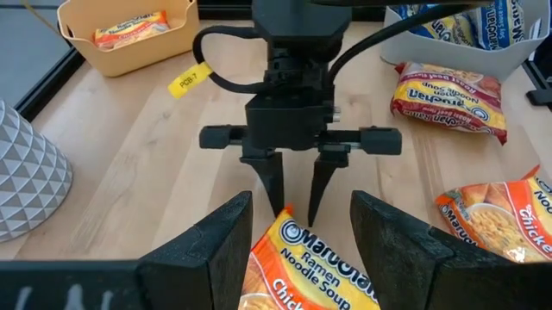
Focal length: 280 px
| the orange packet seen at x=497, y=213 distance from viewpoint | 25.1 cm |
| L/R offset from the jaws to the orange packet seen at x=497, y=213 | right: 18.8 cm |
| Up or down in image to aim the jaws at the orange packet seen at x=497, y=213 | down |
